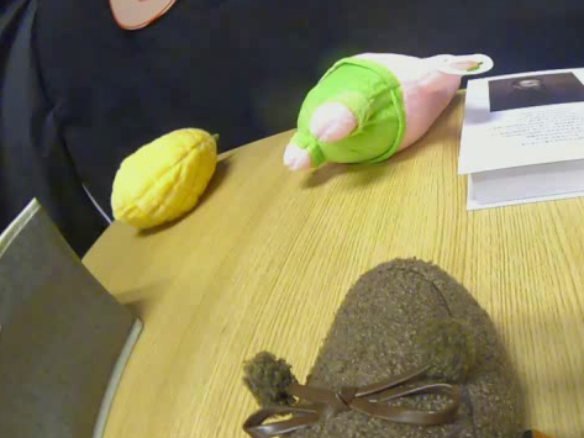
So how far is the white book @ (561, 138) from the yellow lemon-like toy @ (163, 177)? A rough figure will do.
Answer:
47 cm
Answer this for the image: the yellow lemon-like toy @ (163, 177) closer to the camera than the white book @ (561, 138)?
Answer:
no
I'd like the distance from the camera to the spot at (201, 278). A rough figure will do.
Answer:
39 cm
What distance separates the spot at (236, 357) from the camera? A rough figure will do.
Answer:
28 cm
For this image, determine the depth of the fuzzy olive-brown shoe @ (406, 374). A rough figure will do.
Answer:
12 cm
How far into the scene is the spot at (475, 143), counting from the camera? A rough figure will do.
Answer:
29 cm
